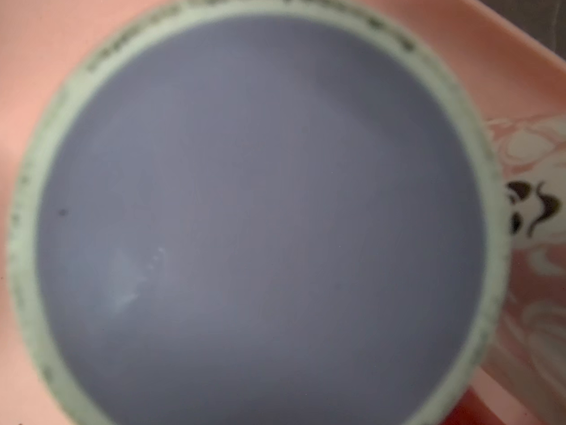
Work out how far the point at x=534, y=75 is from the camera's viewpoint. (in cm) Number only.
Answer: 13.0
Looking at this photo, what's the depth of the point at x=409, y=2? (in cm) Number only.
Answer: 12.1
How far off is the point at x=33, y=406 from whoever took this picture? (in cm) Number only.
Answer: 13.2
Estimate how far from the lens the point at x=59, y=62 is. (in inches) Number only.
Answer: 4.3
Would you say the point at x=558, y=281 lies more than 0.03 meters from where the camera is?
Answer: Yep
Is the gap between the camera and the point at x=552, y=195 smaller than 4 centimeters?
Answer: Nope
